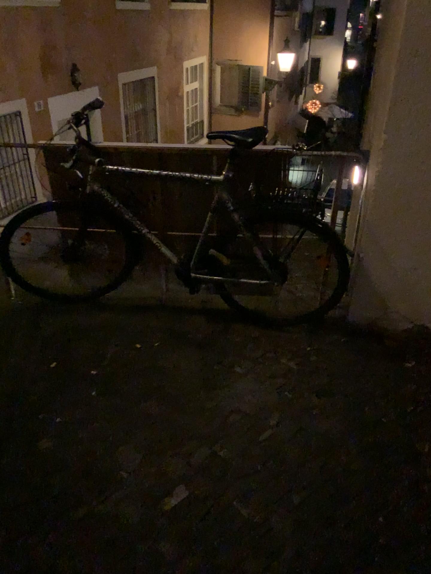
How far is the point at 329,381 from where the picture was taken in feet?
7.19

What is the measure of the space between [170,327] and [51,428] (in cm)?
85

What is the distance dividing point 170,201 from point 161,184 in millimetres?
110

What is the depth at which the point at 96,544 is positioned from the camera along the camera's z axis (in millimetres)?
1509

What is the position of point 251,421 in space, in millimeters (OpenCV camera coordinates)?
(153, 585, 1964)

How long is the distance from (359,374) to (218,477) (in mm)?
886

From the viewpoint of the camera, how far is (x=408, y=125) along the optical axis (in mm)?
1936

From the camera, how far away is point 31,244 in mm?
2535

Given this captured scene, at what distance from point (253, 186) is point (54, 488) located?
1473mm

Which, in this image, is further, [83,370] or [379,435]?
[83,370]

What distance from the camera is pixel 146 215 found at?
8.41 feet

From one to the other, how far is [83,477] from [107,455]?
4.8 inches

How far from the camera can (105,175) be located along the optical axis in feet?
8.20

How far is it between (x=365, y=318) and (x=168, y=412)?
1151mm

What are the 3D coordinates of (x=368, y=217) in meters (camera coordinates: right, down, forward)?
(0.74, -0.31, 2.29)

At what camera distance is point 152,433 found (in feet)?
6.26

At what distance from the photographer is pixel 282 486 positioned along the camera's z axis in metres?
1.68

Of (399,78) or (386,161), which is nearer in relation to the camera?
(399,78)

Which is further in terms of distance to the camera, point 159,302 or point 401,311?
point 159,302

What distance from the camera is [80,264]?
2.73m

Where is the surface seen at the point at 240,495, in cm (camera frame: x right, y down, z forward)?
(9, 75, 165)

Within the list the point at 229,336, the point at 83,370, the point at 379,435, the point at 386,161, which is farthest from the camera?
the point at 229,336

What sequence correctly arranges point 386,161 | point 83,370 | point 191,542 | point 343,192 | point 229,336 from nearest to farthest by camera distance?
point 191,542 → point 386,161 → point 83,370 → point 229,336 → point 343,192
